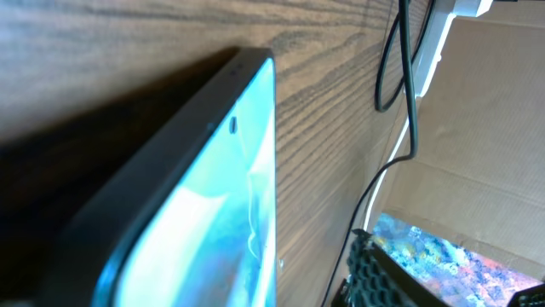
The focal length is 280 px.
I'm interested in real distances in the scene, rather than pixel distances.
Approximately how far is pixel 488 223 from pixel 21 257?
0.98 metres

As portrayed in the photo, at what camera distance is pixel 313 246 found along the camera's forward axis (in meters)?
0.24

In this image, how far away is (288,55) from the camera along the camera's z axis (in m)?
0.10

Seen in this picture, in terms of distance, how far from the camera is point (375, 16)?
0.17 m

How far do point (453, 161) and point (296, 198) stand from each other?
78.3 cm

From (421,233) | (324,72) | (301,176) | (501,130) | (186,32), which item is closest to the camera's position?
(186,32)

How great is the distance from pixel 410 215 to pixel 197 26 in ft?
3.21

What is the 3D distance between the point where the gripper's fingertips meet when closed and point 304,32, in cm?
8.1

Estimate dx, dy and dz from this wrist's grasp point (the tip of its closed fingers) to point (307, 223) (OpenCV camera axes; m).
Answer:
(0.026, 0.016, 0.103)

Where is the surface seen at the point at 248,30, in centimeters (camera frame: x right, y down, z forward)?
(-0.7, -3.5, 7.8)

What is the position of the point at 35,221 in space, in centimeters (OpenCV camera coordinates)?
(-4.2, 1.2, 4.8)

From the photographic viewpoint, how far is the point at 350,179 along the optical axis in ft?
0.90

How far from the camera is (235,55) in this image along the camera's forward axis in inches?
3.02

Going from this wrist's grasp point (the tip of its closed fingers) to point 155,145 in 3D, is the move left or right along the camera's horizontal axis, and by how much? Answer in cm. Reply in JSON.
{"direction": "left", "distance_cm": 2.1}

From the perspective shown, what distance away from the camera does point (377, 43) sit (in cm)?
19.3

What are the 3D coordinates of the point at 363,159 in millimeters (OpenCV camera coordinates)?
(96, 6, 297)

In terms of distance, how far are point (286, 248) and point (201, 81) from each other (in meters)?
0.14

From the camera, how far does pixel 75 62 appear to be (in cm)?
4.6

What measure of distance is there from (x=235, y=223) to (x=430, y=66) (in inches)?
14.42

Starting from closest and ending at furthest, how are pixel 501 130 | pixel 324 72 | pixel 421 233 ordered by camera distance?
pixel 324 72, pixel 501 130, pixel 421 233

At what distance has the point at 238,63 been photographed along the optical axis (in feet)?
0.23

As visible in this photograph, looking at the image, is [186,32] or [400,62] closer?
[186,32]

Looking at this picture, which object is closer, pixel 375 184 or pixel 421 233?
pixel 375 184

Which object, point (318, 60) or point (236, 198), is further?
point (318, 60)

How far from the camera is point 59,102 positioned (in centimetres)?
4.6

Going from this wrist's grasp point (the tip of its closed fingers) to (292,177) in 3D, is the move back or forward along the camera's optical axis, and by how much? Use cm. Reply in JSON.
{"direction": "forward", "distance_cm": 4.8}

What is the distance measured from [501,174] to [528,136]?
111 millimetres
